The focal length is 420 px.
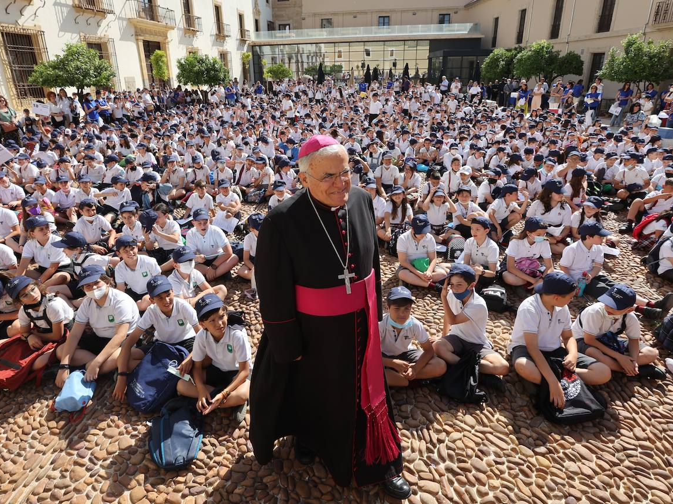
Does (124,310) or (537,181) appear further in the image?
(537,181)

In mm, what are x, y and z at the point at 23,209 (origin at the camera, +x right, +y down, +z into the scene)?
(-5696, -778, 7930)

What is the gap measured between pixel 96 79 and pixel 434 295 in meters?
16.9

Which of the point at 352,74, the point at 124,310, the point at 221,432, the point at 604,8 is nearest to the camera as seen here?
the point at 221,432

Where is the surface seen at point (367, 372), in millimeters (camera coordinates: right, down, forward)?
(208, 800, 2797)

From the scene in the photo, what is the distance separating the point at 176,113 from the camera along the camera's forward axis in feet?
69.9

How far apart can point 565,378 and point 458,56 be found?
36.2 metres

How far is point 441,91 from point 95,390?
24.9 m

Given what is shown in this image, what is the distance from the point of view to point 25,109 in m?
16.1

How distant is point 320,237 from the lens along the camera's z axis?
254 cm

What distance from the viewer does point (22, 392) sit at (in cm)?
448

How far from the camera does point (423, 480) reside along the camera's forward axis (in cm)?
331

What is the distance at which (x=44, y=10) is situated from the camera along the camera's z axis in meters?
18.7

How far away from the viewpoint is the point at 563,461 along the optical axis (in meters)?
3.42

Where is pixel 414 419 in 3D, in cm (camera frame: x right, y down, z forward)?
(72, 153, 387)

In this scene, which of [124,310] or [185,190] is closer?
[124,310]

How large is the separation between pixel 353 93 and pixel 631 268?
24297 mm

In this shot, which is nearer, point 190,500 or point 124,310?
point 190,500

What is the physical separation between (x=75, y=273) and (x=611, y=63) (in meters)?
20.6

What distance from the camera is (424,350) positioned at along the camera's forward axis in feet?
13.6

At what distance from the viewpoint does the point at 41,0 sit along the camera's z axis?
18.4 meters

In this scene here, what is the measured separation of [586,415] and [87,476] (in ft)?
14.0

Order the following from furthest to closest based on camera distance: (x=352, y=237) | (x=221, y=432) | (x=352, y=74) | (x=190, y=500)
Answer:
(x=352, y=74)
(x=221, y=432)
(x=190, y=500)
(x=352, y=237)
